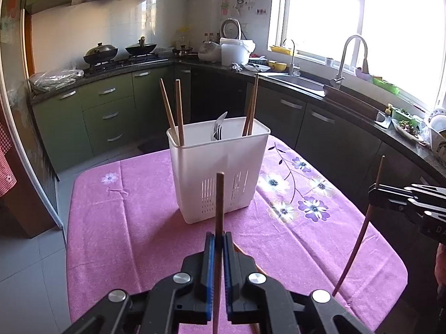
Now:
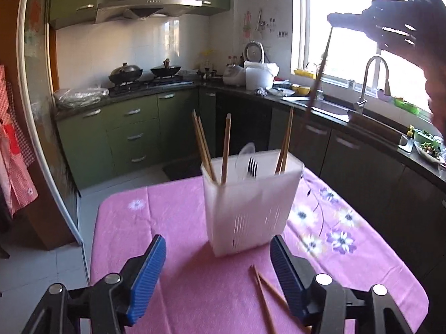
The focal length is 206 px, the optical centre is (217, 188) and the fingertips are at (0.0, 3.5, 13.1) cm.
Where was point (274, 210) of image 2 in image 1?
[243, 176]
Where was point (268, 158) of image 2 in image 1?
[234, 123]
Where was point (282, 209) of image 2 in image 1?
[250, 174]
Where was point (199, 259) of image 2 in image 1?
[170, 226]
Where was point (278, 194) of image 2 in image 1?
[244, 157]
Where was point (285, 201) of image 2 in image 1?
[252, 165]
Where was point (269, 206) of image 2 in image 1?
[236, 170]
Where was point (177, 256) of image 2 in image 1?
[148, 224]
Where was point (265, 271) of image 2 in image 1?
[236, 237]
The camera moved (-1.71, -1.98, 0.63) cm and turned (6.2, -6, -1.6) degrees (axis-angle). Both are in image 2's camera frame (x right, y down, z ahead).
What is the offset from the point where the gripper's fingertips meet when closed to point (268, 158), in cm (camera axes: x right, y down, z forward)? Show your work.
In image 1: (234, 123)
Lens distortion: too large to triangulate
Depth: about 31.6 cm
Right of the camera: about 8.0 cm
Down from the camera: about -4.8 cm
Offset = (right, down, depth) - fingertips = (8.0, -4.8, 31.6) - (0.0, 3.5, 13.1) = (8.0, -8.3, 18.5) cm
Would the fingertips close on that exact spot? no
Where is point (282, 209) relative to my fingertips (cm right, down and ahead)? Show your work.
In image 1: (250, 174)
Lens distortion: too large to triangulate
Depth: about 31.6 cm
Right of the camera: about 10.4 cm
Down from the camera: about 3.4 cm
Offset = (right, down, depth) - fingertips = (10.4, 3.4, 31.6) - (0.0, 3.5, 13.1) = (10.4, -0.1, 18.5) cm
Would the fingertips close on that exact spot? no
